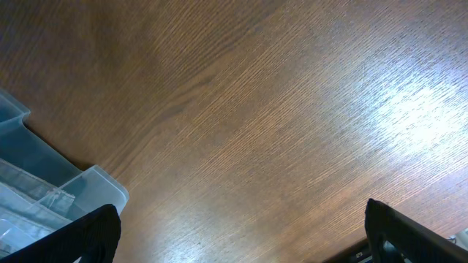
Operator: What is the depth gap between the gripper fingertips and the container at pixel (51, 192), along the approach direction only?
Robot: 14.3 cm
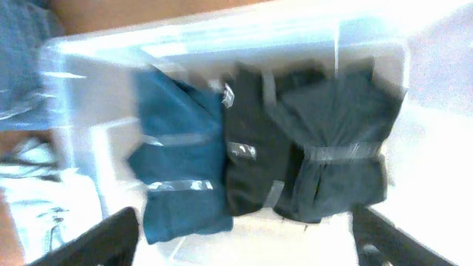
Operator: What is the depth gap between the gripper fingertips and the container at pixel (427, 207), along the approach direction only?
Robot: 15.5 cm
